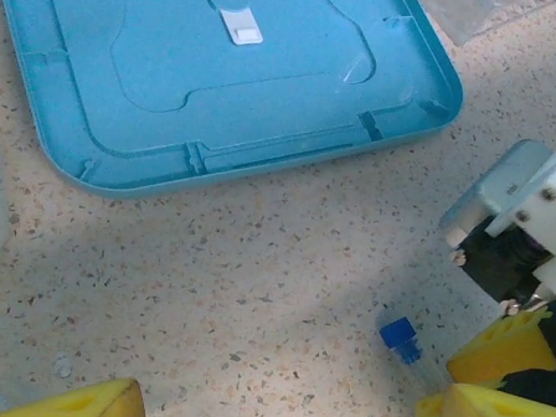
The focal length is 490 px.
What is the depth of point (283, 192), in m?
0.258
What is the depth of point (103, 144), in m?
0.236
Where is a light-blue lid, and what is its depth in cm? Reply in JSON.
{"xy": [189, 58], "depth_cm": 26.9}
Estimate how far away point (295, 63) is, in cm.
28.8
